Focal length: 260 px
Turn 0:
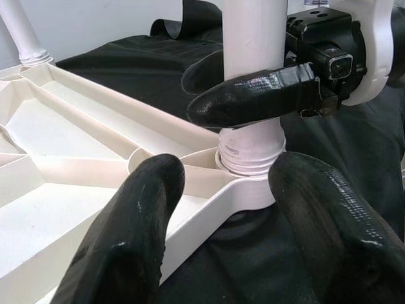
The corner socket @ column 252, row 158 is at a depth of 171 mm.
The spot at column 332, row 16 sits 131 mm from the camera.
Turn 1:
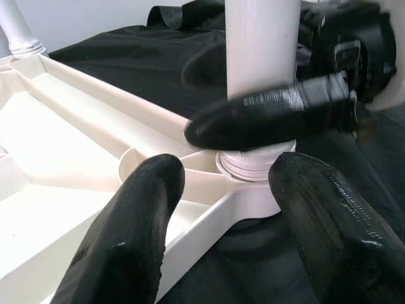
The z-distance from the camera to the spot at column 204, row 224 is 153 mm.
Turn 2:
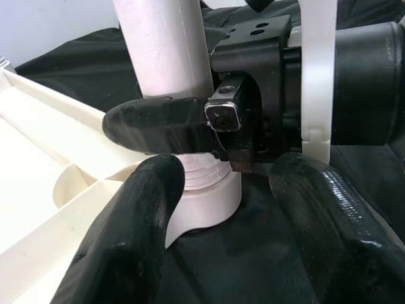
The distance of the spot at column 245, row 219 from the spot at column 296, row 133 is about 105 mm.
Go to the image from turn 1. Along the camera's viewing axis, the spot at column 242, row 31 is 105 mm out.
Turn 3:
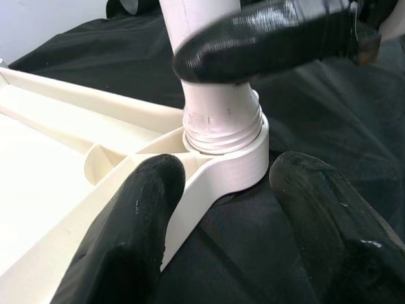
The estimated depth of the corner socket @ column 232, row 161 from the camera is 174 mm.
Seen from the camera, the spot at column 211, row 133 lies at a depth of 172 mm.
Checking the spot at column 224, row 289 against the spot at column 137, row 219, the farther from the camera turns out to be the spot at column 224, row 289.
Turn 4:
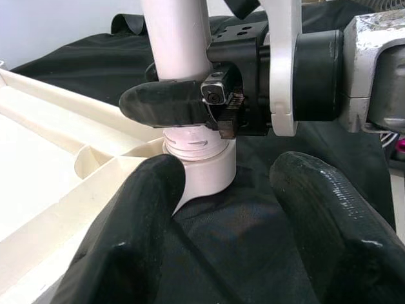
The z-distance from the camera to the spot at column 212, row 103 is 132 mm.
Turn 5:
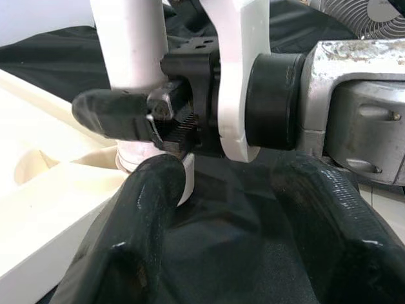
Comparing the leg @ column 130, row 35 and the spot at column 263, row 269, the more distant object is the spot at column 263, row 269.
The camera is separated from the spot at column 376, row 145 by 86 mm.
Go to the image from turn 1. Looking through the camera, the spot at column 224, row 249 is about 182 mm away.
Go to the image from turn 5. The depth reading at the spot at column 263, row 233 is 196 mm.
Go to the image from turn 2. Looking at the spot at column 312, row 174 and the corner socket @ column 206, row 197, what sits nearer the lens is the spot at column 312, row 174.
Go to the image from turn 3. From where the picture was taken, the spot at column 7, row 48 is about 492 mm away.
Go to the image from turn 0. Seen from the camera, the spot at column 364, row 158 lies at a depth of 235 mm.
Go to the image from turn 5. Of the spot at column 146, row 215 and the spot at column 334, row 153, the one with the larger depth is the spot at column 334, row 153.
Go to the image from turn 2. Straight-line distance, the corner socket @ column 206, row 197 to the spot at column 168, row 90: 76 mm.
